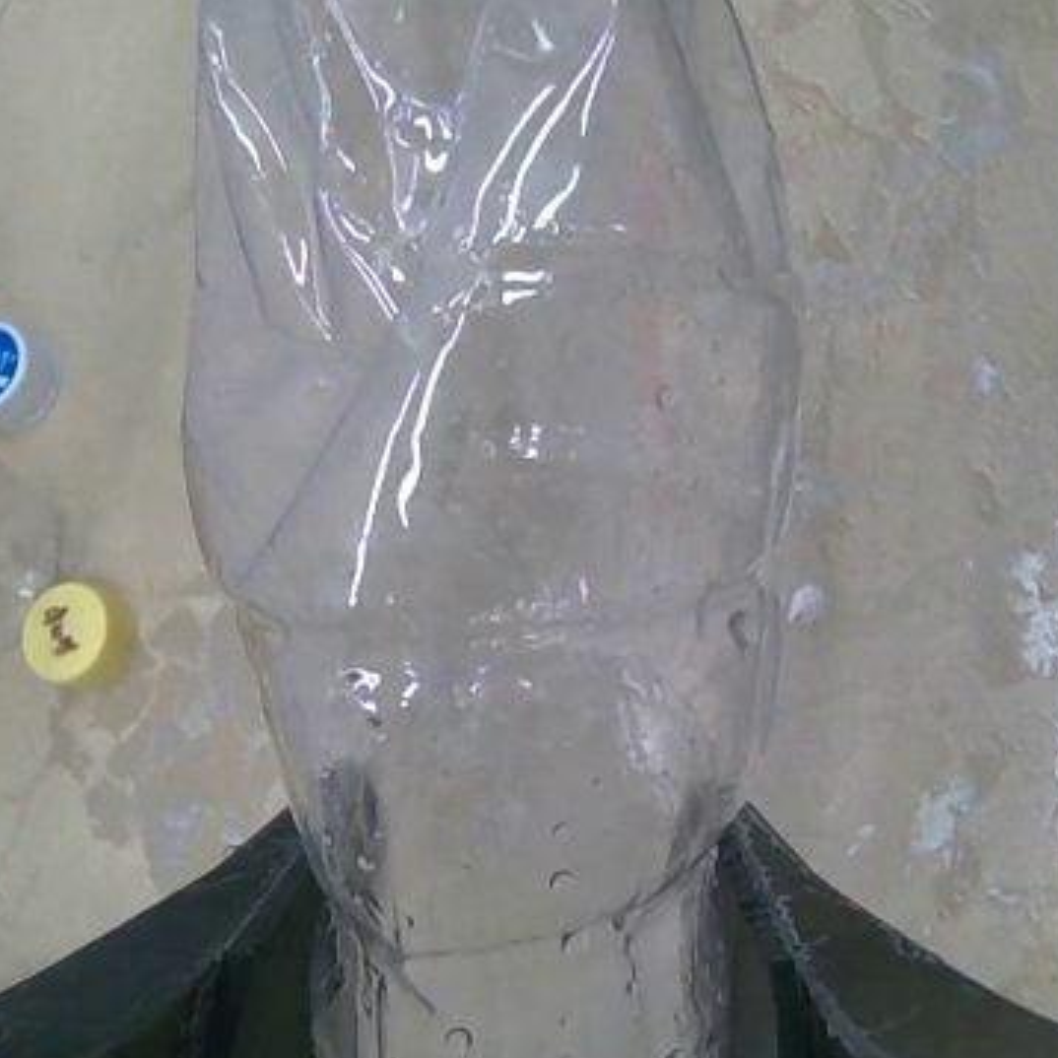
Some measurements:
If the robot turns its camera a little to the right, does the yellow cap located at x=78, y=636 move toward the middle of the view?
No.
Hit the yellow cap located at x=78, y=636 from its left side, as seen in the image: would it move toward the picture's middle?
Yes.
